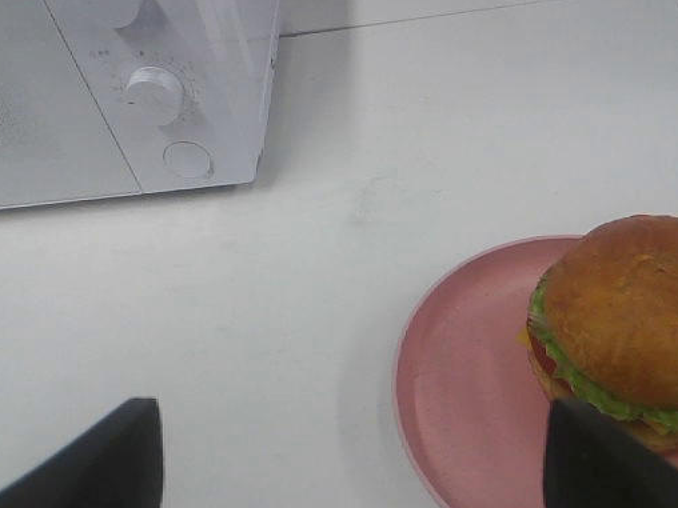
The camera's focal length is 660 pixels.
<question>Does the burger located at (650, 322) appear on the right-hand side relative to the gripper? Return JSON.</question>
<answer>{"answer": true}</answer>
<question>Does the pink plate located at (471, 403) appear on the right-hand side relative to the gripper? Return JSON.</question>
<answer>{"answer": true}</answer>
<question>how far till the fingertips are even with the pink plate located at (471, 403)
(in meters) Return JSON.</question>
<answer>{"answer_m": 0.232}</answer>
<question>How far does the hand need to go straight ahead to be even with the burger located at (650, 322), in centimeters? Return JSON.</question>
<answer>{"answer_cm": 17.1}</answer>
